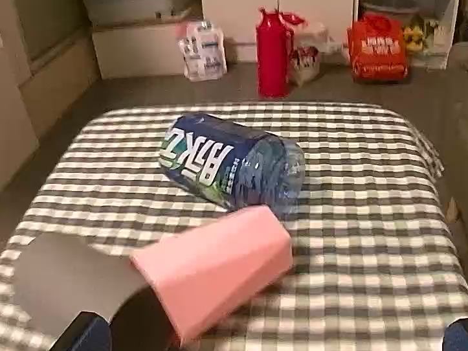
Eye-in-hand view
**narrower than 13 centimetres, the blue bottle?**
Yes.

**What is the length of the blue bottle at its widest or tallest, whichever is longer in cm?**
12.4 centimetres.

**Find the depth of the blue bottle. (Unit: cm)**
29.6 centimetres.

